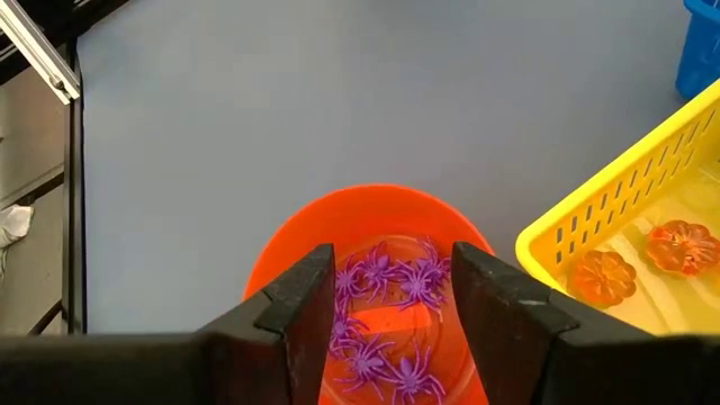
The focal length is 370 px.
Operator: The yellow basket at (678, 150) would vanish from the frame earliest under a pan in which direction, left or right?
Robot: left
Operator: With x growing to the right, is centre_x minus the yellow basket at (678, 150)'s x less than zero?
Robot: yes
